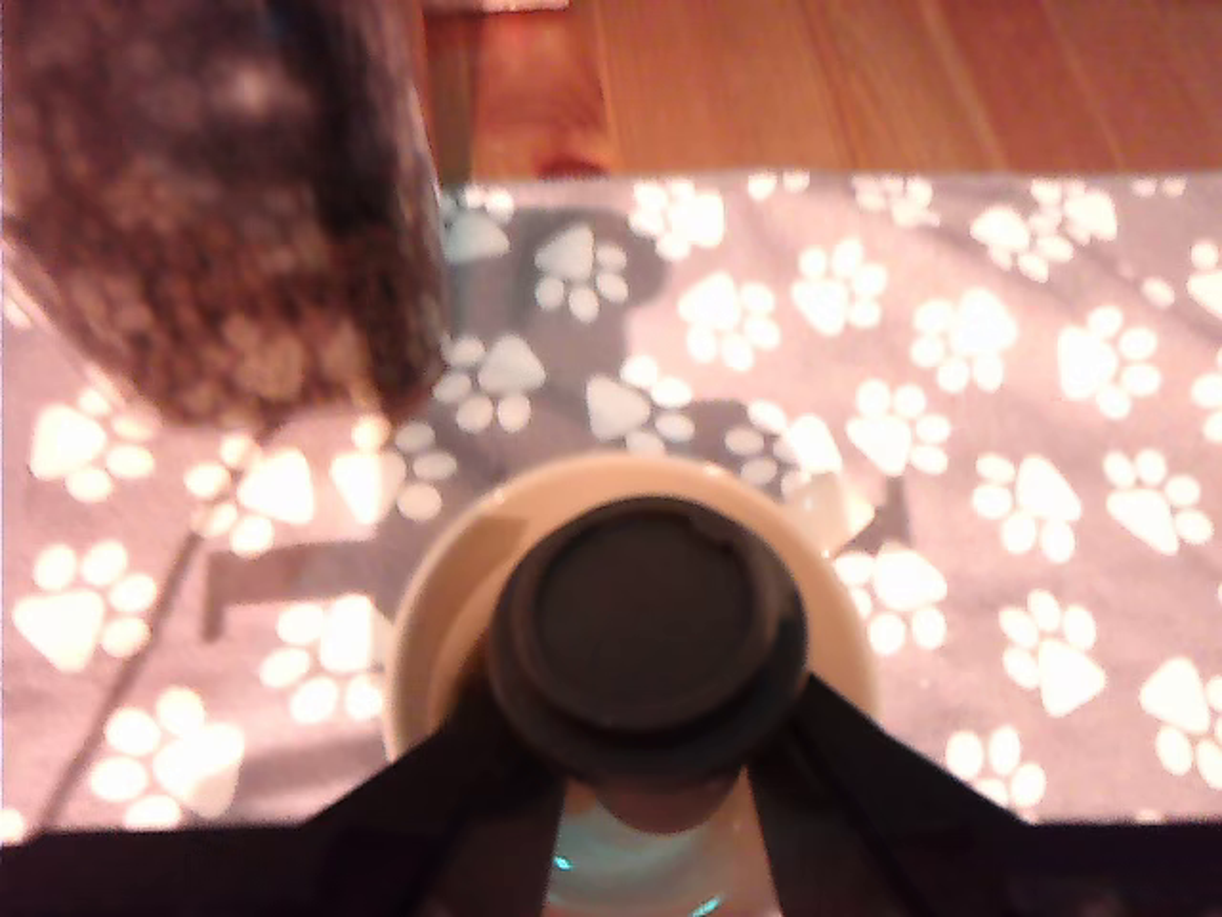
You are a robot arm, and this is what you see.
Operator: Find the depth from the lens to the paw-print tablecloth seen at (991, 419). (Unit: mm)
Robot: 261
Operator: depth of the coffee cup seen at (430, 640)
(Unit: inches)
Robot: 6
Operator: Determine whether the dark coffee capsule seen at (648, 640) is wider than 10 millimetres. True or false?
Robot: True
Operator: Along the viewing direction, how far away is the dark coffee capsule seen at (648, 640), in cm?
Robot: 9
